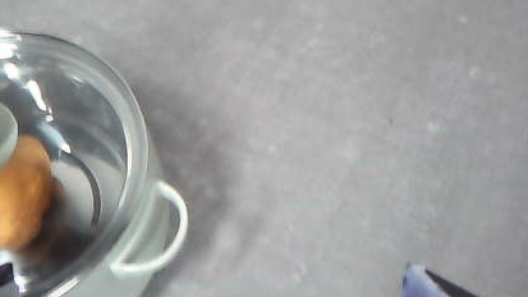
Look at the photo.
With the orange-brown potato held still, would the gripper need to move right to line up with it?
No
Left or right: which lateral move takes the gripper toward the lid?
left
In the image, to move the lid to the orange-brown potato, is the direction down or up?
down
